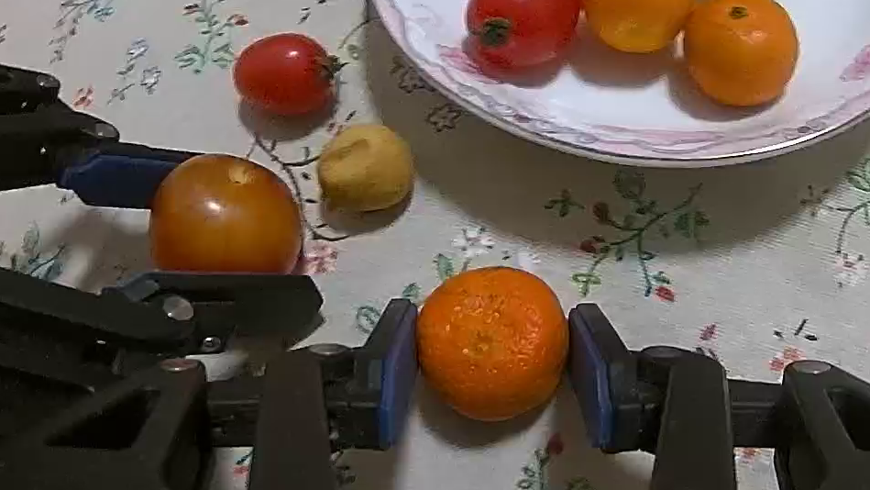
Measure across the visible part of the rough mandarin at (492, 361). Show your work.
Physical span ≈ 3.1 cm
Edges: (492, 267), (492, 423)
Apparent span = 423 - 267 = 156 px
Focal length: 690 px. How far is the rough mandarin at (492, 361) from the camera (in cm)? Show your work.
Distance from the camera = focal length * physical span / apparent span = 690 * 3.1 / 156 = 13.7 cm
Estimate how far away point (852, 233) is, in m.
0.162
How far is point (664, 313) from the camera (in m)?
0.164
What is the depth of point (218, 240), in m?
0.158
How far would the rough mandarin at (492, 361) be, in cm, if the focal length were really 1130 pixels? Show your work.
Distance from the camera = focal length * physical span / apparent span = 1130 * 3.1 / 156 = 22.5 cm
